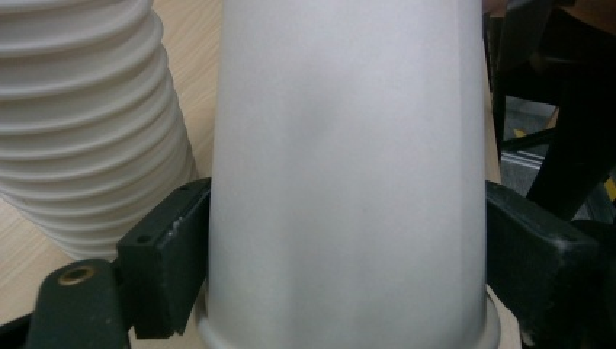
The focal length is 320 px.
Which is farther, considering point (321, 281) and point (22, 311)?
point (22, 311)

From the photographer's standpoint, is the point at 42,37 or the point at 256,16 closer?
the point at 256,16

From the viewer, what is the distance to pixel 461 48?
0.063 m

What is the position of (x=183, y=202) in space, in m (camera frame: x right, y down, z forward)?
(-0.031, 0.007, 0.078)

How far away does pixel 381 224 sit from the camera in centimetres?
5.8

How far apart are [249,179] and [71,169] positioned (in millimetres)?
95

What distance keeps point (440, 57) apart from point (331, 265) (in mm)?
45

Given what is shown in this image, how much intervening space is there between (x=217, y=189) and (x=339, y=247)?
0.104ft

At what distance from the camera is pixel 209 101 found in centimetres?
27.9

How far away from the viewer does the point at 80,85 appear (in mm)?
100

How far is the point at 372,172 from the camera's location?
0.191 ft

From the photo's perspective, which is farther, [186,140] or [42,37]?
[186,140]

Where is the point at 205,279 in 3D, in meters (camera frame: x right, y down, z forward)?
(-0.027, 0.028, 0.083)

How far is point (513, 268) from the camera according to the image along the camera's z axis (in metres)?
0.065

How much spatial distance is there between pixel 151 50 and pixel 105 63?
2.0cm

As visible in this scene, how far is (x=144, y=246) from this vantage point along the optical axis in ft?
0.203

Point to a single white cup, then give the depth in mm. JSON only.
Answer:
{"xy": [349, 146], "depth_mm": 58}

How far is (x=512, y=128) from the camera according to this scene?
4.586 feet
